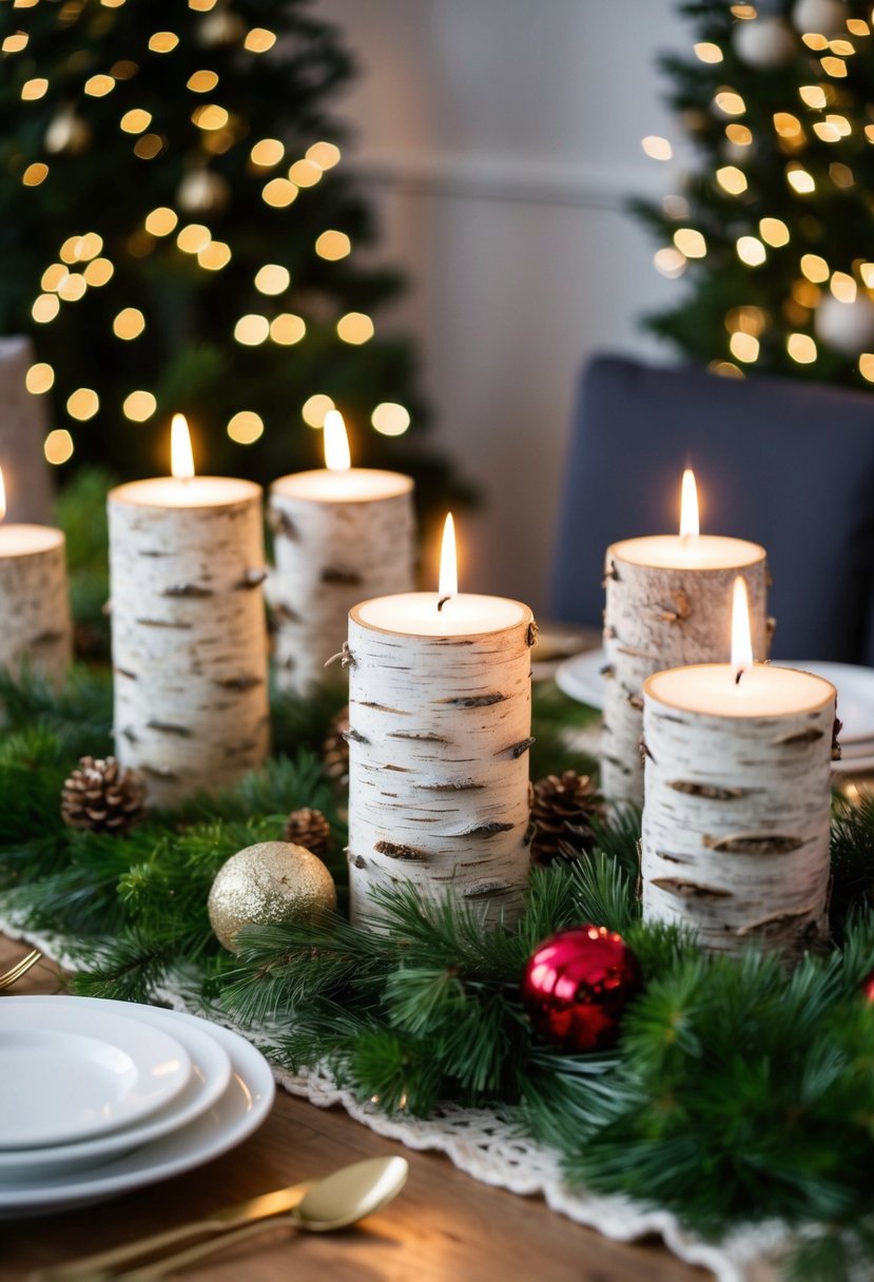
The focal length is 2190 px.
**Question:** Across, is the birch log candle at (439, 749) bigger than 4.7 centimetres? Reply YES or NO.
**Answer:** YES.

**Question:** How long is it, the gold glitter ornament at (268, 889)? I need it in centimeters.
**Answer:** It's 5.3 centimetres long.

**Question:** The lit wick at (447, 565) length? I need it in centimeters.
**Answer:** I make the lit wick at (447, 565) about 4.4 centimetres.

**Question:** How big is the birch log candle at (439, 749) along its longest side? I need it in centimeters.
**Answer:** 15.3 centimetres or so.

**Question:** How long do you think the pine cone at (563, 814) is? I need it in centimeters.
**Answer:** That's around 4.5 centimetres.

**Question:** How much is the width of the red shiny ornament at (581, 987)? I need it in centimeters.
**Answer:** Probably around 4.8 centimetres.

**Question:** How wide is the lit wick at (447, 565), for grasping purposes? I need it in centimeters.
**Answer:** It measures about 0.7 centimetres.

